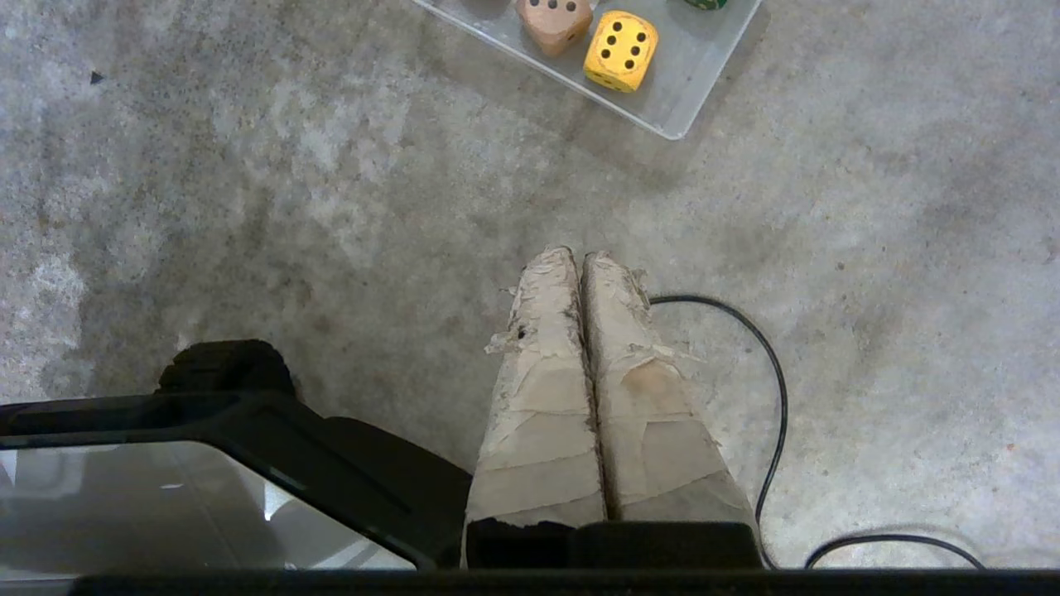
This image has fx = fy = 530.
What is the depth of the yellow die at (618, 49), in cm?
43.7
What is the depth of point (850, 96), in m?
0.475
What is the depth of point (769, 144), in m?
0.488
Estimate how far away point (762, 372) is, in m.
0.535
